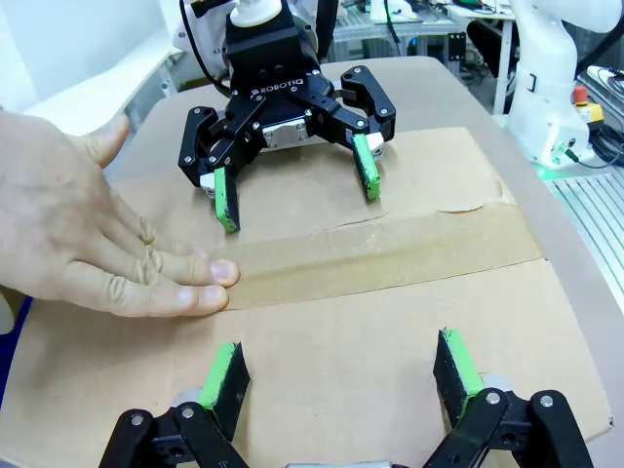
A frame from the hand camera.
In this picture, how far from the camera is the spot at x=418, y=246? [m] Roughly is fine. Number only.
0.19
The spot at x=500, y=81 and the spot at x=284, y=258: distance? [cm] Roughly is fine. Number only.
194
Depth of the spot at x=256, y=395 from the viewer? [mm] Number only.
140
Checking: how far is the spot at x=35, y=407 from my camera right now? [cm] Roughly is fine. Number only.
14
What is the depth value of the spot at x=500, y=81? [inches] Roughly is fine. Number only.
63
